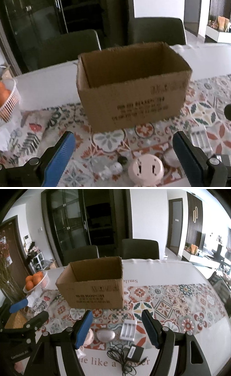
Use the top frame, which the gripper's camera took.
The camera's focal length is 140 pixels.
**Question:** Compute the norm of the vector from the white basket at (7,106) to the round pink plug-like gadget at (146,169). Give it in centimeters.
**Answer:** About 46.6 centimeters apart.

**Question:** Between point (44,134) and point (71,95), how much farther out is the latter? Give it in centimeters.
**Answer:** Estimated 10.9 centimeters.

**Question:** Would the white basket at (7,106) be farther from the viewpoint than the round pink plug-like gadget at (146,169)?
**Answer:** yep

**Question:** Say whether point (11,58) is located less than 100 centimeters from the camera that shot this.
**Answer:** nope

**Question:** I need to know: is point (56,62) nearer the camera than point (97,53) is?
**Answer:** nope

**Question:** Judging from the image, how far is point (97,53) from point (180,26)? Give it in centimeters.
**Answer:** Approximately 69.1 centimeters.

